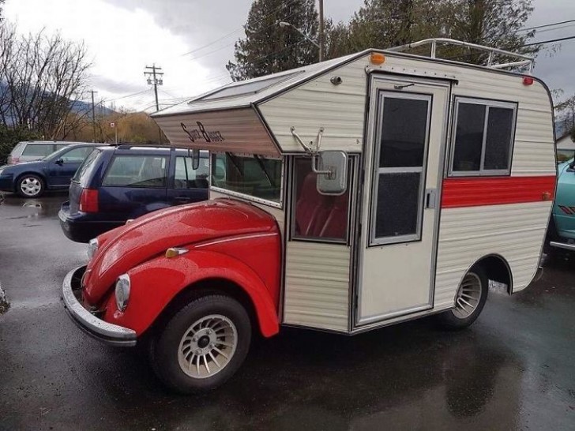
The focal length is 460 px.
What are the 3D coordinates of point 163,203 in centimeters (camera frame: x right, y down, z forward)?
(-187, -19, 689)

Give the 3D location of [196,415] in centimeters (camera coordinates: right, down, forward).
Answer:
(-66, 145, 329)

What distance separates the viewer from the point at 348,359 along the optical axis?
4230 millimetres

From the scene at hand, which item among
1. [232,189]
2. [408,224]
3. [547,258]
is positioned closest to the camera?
[408,224]

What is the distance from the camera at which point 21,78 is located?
80.1 feet

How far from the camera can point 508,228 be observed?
482 centimetres

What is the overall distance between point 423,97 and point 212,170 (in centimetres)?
250

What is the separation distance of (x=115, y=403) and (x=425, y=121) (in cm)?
337

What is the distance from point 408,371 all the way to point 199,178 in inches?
177

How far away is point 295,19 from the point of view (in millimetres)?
33094

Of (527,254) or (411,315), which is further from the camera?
(527,254)

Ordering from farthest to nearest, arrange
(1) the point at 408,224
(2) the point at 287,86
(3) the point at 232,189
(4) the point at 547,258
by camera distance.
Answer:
1. (4) the point at 547,258
2. (3) the point at 232,189
3. (1) the point at 408,224
4. (2) the point at 287,86

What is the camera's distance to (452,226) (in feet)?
14.2

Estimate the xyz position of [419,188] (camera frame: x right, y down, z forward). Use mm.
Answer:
(1169, -242, 4047)

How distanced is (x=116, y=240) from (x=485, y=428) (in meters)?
3.27

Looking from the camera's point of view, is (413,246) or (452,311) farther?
(452,311)

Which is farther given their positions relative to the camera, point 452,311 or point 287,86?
point 452,311

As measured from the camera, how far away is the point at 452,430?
3252 mm

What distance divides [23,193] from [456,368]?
43.7ft

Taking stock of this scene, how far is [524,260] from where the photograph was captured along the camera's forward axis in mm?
5043

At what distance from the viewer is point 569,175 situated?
8.12 meters

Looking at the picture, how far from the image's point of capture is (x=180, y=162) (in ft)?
23.6

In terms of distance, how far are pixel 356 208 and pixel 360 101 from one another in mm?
847
